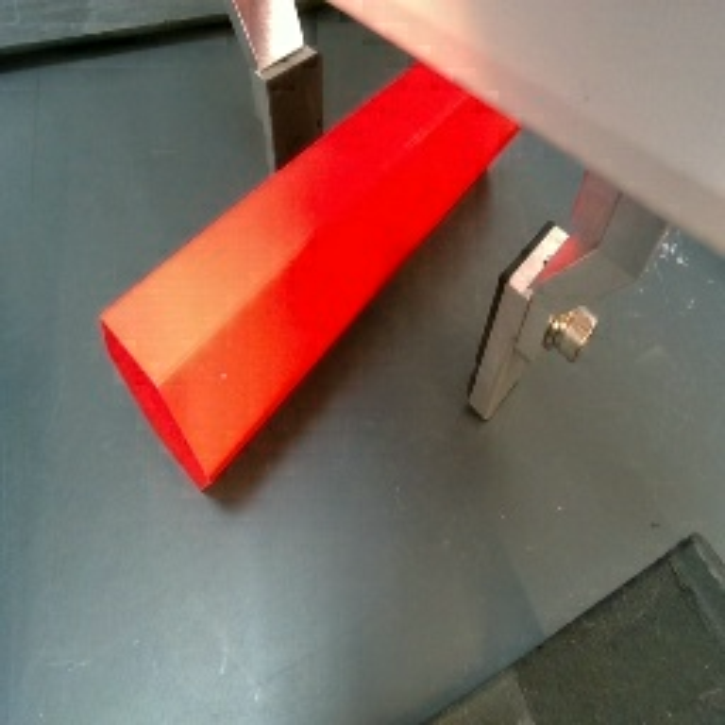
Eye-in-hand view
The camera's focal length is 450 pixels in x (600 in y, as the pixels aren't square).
Tell me the depth offset from the point at 250,528 to the point at 499,233. [m] Use a full sentence.

The distance from the camera to the point at 499,233 minus the distance to the point at 250,528 comes out to 0.056 metres.

How far is the point at 250,528 to the point at 202,140 in m? Use a full sentence.

Taking depth into account, the point at 250,528 and the point at 202,140 are 0.134 metres apart.

Is distance camera to the point at 695,641 smaller than 0.05 metres?

no

